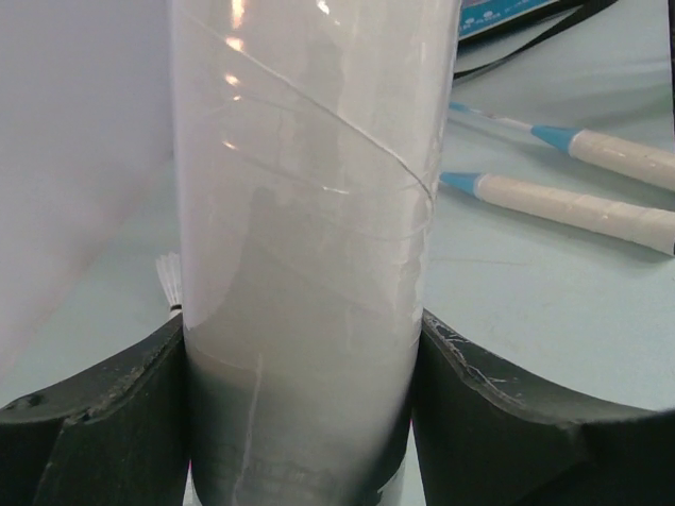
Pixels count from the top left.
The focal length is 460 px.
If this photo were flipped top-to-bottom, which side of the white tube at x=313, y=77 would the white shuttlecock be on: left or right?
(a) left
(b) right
a
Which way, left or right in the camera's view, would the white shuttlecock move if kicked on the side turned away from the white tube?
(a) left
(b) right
b
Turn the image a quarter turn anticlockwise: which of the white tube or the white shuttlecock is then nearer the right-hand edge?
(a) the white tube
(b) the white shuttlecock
b
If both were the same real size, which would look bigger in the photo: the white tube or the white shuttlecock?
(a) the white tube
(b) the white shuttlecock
a
